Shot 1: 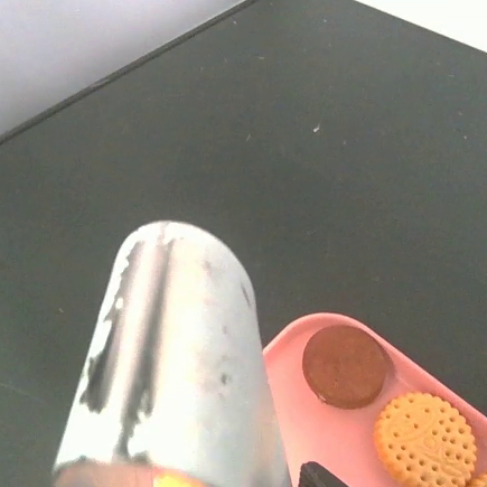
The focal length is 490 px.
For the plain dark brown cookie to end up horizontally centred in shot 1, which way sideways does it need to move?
Left
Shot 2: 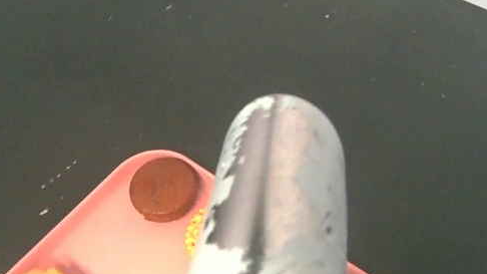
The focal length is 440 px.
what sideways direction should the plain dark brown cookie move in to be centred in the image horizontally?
Right
